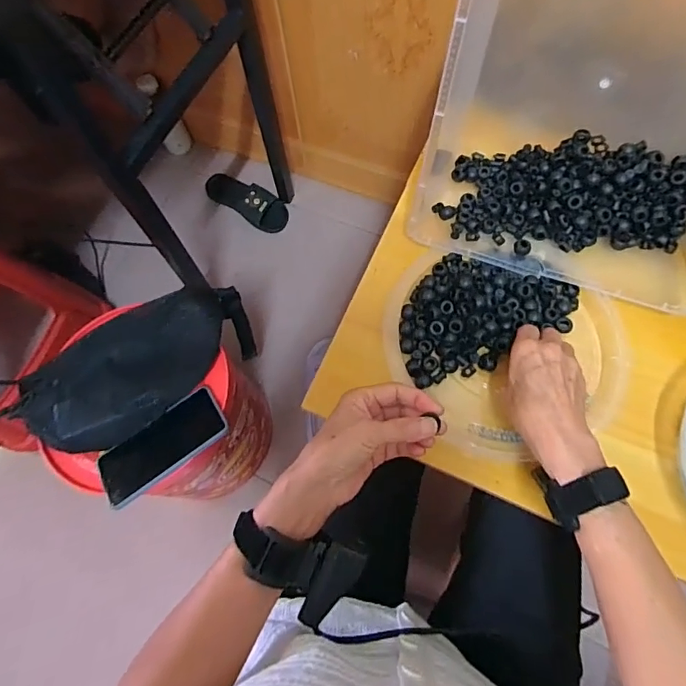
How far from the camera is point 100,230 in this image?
3.692 ft

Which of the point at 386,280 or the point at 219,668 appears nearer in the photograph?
the point at 219,668

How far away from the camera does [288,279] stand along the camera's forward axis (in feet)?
3.616

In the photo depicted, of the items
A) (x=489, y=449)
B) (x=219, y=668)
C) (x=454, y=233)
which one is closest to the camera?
(x=219, y=668)

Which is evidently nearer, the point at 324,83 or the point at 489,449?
the point at 489,449

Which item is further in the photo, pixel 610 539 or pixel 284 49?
pixel 284 49

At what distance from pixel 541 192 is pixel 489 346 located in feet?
0.620

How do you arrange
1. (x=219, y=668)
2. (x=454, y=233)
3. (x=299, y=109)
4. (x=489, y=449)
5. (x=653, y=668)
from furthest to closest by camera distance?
(x=299, y=109), (x=454, y=233), (x=489, y=449), (x=219, y=668), (x=653, y=668)

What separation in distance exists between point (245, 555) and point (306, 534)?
46 millimetres

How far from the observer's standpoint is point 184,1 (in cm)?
61.3

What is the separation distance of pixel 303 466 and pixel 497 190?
1.224 feet

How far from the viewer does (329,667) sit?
32.5cm

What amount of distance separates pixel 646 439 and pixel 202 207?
3.370 ft

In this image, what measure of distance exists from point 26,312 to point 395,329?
83.0cm

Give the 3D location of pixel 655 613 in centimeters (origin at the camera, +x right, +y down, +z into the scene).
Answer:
(19.8, 16.7, 32.4)

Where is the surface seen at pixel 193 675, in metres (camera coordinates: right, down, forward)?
(-0.097, 0.211, 0.337)

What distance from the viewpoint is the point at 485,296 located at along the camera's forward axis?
0.483 meters

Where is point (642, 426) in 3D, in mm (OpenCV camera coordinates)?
(288, 75, 468)

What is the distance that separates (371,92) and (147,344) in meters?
0.599

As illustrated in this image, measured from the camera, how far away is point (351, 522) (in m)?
0.536

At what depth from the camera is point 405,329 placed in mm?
489

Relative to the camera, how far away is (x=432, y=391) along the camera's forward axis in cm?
48.6

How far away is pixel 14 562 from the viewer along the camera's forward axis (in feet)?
3.969
